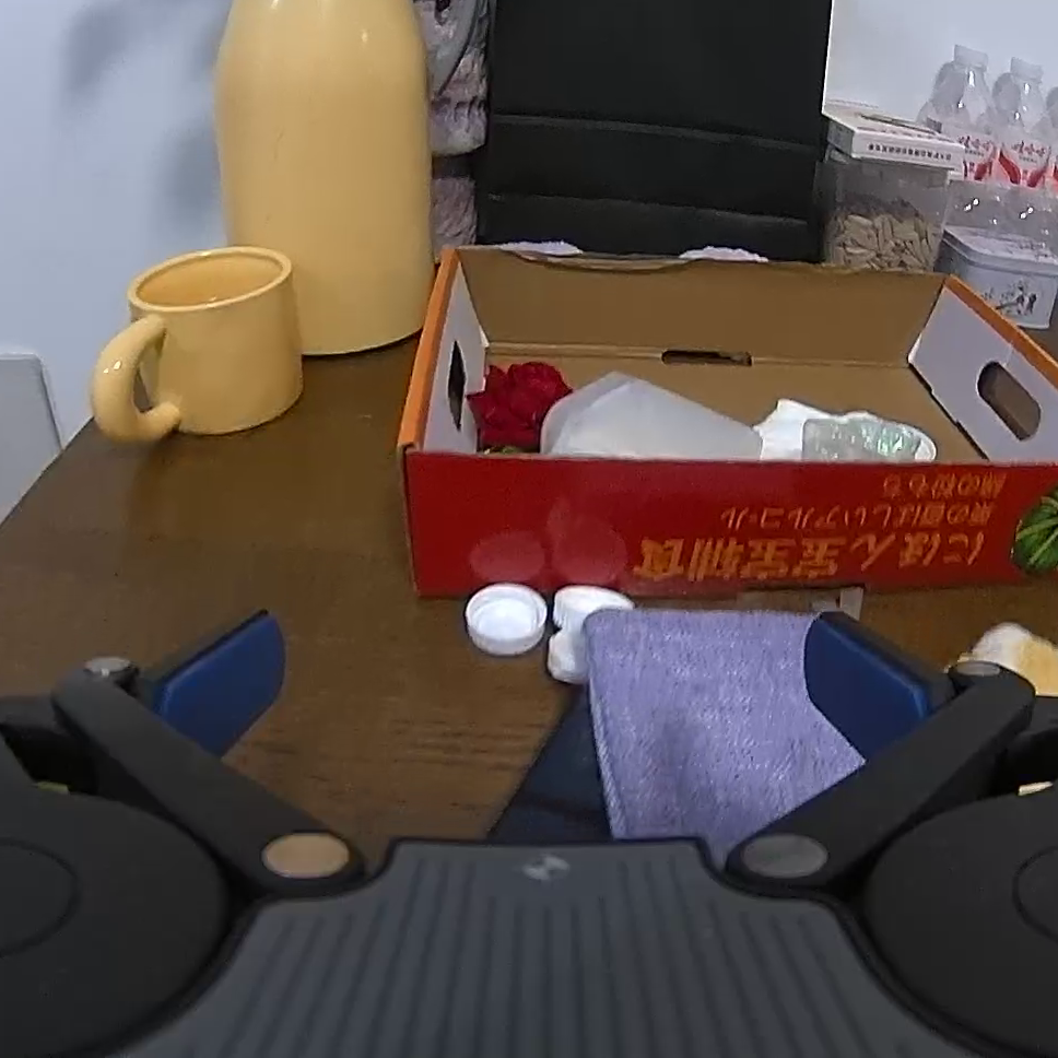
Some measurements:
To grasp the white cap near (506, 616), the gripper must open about 30 millimetres.
